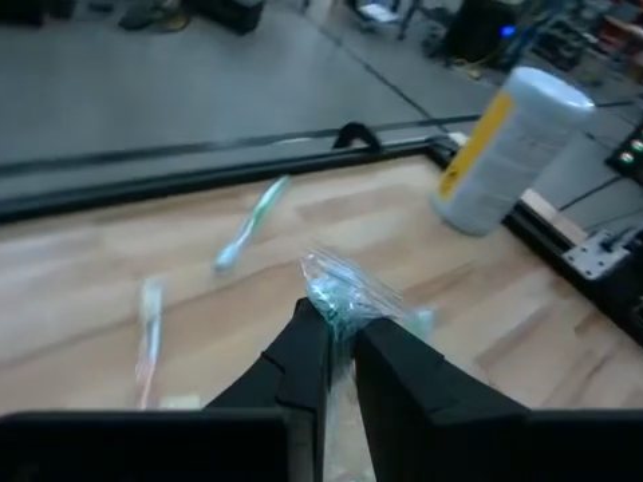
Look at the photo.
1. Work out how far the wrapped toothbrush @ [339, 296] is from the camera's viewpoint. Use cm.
10 cm.
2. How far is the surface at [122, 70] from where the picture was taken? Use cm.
226 cm.
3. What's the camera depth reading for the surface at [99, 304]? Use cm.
35 cm.
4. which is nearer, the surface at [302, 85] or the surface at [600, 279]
The surface at [600, 279].
